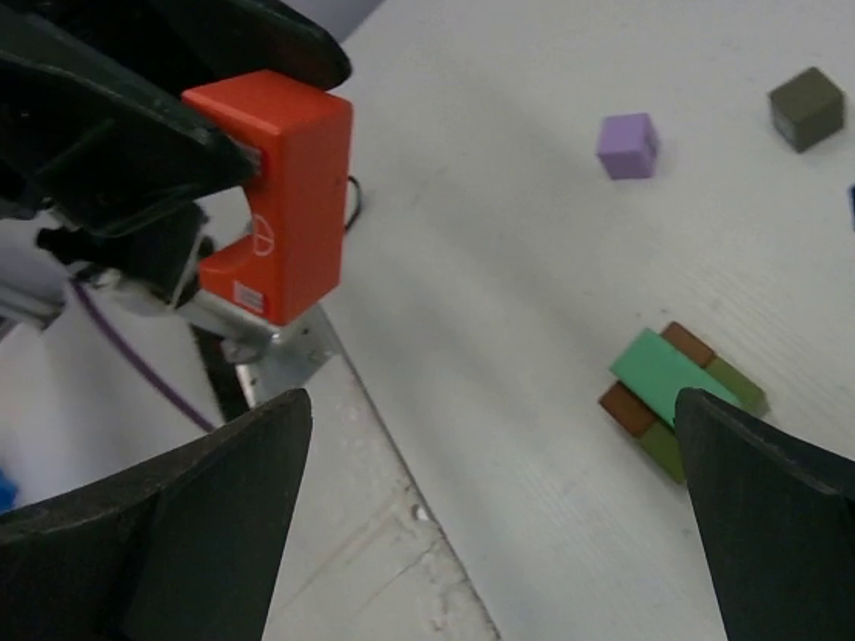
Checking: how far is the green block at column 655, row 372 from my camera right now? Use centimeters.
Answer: 29.8
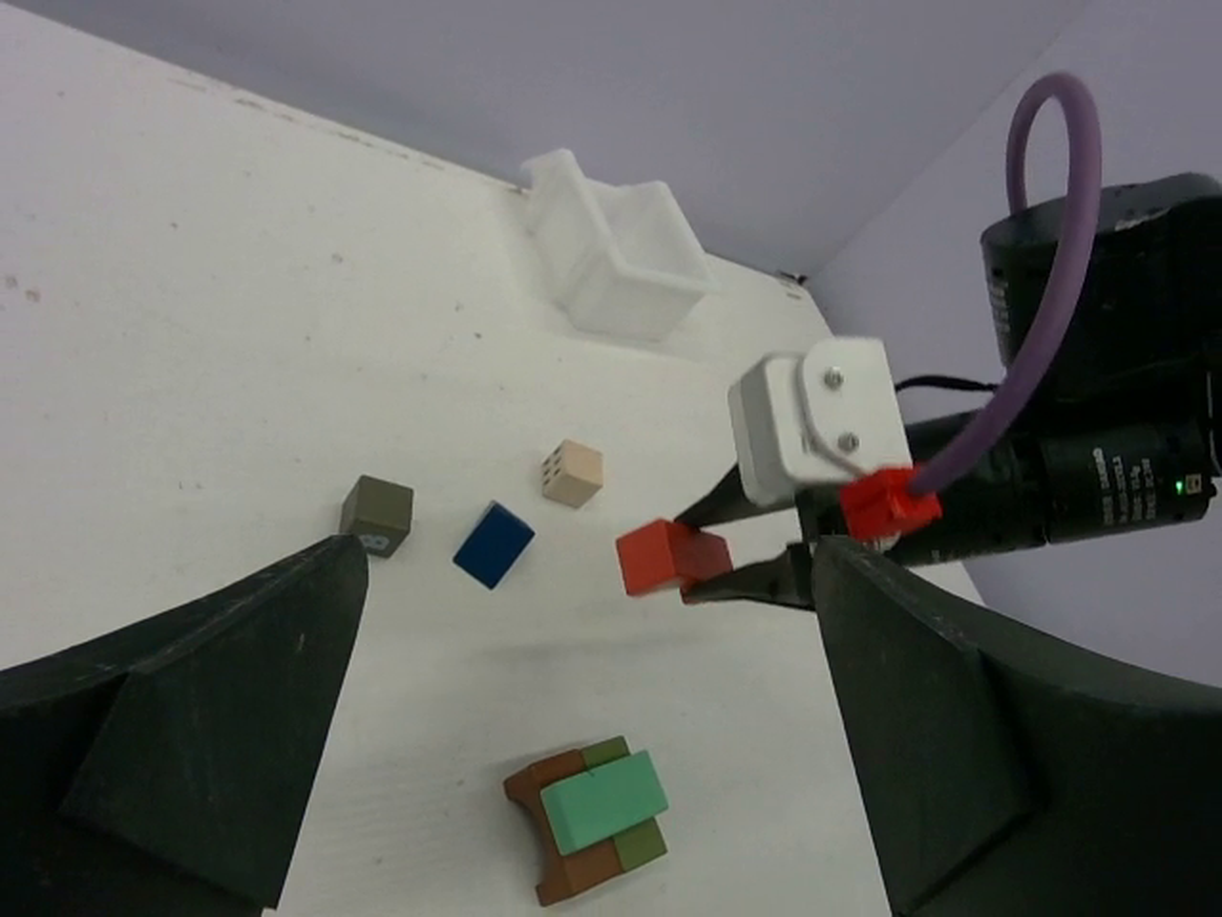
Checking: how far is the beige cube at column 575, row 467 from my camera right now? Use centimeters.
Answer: 48.1
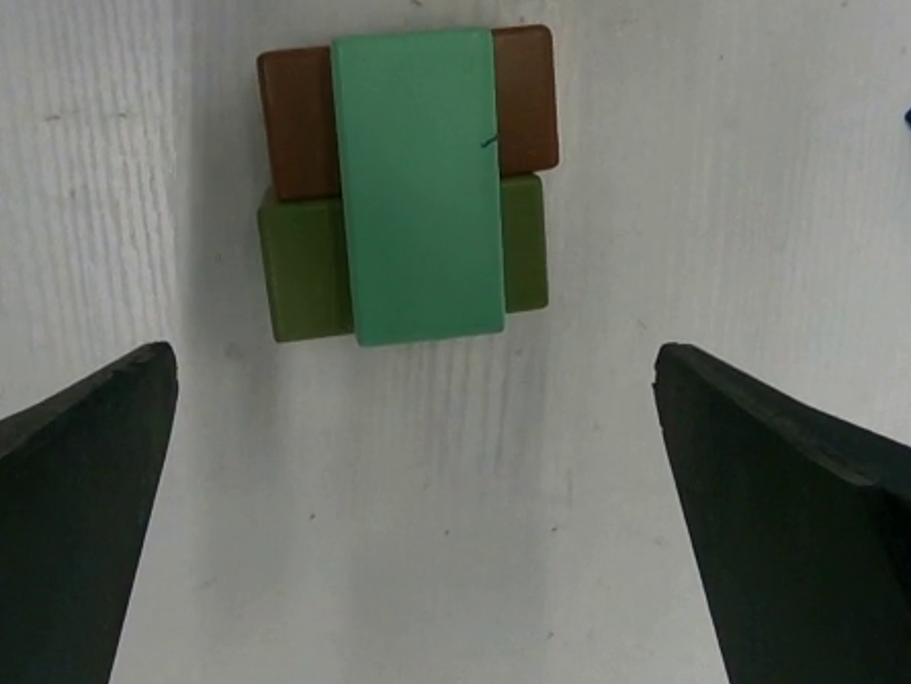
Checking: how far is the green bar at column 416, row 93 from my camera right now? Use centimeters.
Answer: 14.8
